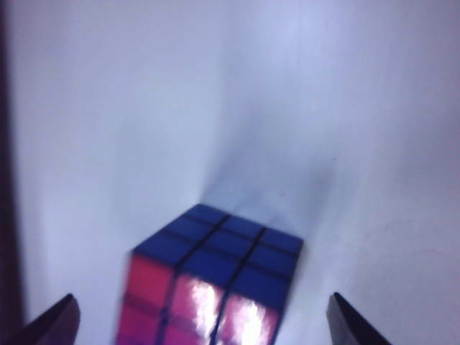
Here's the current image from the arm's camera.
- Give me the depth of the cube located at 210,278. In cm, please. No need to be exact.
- 11 cm
